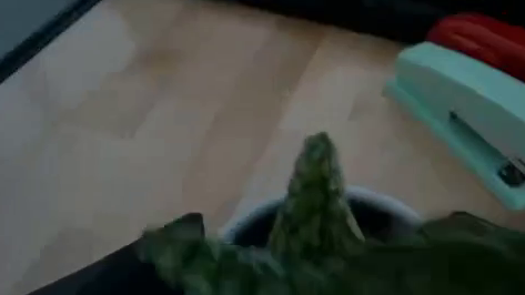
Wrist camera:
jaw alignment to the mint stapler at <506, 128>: 4 inches right, 0 inches up
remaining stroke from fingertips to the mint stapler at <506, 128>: 3 inches
